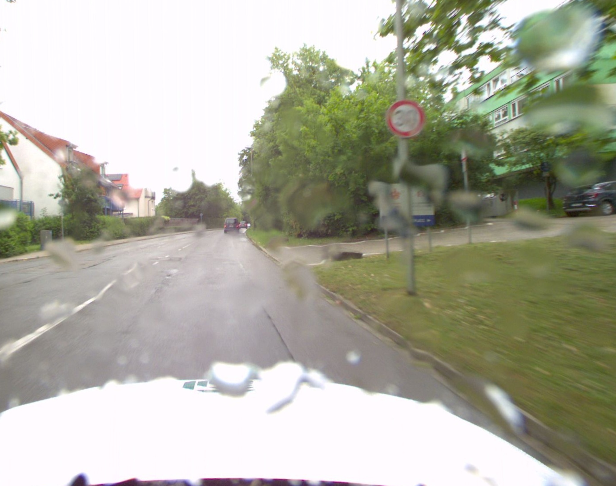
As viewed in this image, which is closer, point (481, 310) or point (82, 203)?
point (481, 310)

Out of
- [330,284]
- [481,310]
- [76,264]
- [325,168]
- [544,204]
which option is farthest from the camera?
[544,204]

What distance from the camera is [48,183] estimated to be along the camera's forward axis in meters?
32.9

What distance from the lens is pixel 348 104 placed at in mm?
7141

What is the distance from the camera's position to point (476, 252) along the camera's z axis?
12.8 m

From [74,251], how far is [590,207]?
26171mm

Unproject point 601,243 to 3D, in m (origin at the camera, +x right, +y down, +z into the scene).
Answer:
(6.80, -0.06, 12.32)

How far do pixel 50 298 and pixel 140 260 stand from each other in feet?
25.5

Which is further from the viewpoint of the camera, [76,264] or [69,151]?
[69,151]

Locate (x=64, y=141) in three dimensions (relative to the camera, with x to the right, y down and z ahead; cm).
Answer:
(-2185, -901, 3461)

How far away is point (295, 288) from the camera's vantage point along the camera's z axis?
969 cm

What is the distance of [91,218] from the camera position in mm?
31541

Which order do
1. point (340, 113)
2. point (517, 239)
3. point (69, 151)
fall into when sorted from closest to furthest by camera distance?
point (340, 113)
point (517, 239)
point (69, 151)

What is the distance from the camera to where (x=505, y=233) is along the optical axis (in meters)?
18.6

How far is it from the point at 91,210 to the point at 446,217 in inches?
978

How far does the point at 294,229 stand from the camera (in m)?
25.8

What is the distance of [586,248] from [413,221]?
3754mm

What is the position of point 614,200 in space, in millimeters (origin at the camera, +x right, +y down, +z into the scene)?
(13970, -2138, 24188)

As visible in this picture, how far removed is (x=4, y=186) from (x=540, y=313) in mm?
36564

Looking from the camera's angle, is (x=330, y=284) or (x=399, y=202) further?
(x=399, y=202)

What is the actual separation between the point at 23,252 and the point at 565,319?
23023mm

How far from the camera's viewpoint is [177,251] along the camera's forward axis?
19940 mm

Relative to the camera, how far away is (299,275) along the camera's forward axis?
11926 millimetres
